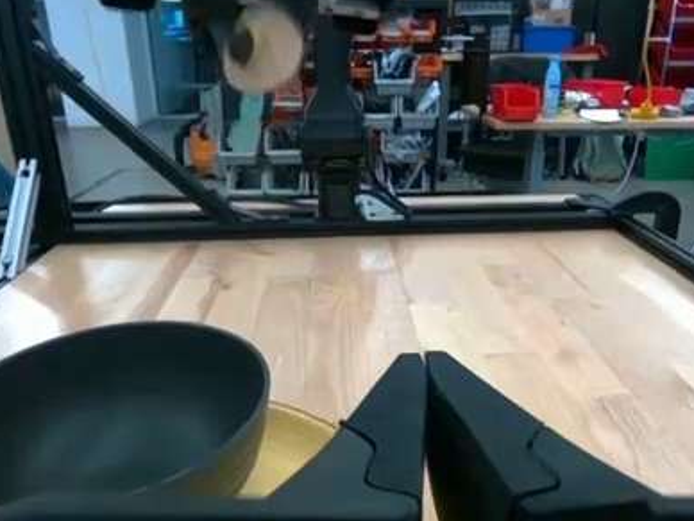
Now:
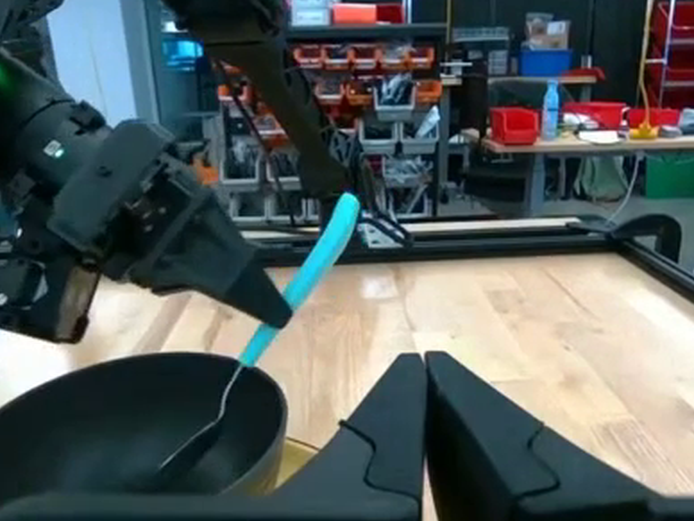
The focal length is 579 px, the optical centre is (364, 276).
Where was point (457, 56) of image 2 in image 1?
[458, 30]
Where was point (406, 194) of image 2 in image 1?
[405, 169]
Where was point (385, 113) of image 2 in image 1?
[385, 87]
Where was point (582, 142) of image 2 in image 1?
[582, 120]
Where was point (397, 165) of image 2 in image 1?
[397, 140]
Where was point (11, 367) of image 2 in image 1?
[4, 333]
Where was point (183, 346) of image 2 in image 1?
[177, 315]
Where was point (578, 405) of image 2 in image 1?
[573, 379]
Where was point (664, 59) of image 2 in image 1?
[668, 38]
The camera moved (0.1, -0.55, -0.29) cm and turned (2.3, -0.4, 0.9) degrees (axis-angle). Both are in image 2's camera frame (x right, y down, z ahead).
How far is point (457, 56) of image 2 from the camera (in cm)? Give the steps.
In image 1: (458, 30)
Lens distortion: small
Corrected for the turn = (458, 30) rotated by (-2.3, 0.4, -0.9) degrees = (457, 55)
Parallax in y = 55 - 56 = -1 px, too small to triangulate
Depth: about 289.6 cm
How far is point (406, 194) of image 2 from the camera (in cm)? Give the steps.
In image 1: (405, 169)
Lens distortion: small
Corrected for the turn = (405, 169) rotated by (-2.3, 0.4, -0.9) degrees = (407, 192)
Parallax in y = 192 - 194 = -2 px, too small to triangulate
Depth: about 279.5 cm
